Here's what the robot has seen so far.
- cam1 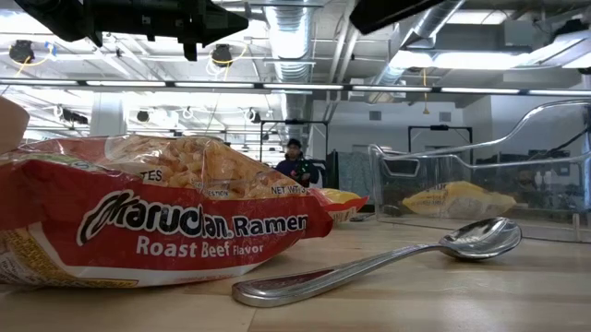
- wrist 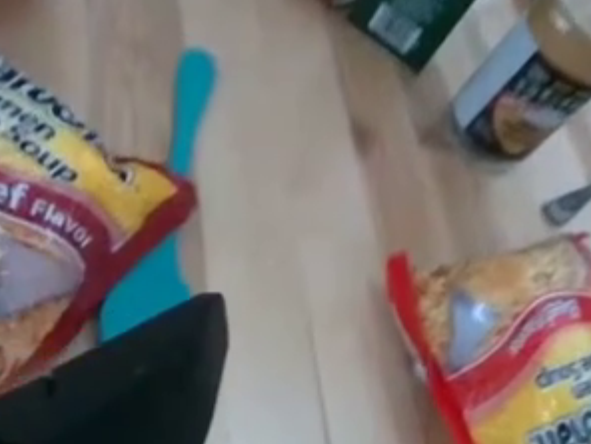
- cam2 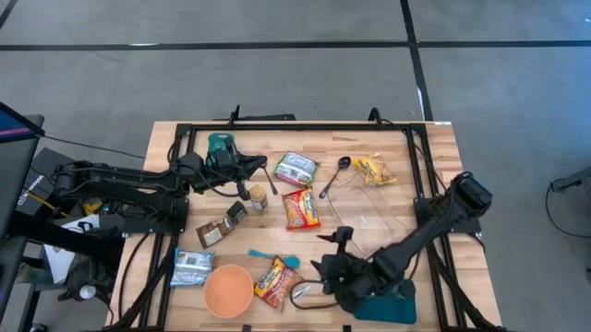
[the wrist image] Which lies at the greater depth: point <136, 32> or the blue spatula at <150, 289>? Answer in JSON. {"value": "point <136, 32>"}
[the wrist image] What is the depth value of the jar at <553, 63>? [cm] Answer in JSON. {"value_cm": 31.0}
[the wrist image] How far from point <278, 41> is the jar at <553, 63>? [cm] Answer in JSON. {"value_cm": 15.4}
